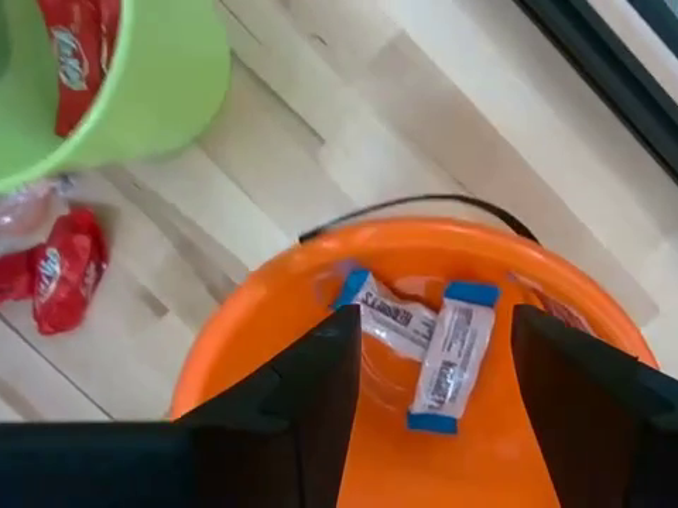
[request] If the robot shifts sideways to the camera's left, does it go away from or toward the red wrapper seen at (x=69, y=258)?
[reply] Toward.
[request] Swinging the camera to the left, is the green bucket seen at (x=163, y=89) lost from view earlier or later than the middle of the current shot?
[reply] Later.
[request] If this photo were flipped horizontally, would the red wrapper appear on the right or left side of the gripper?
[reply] Right.
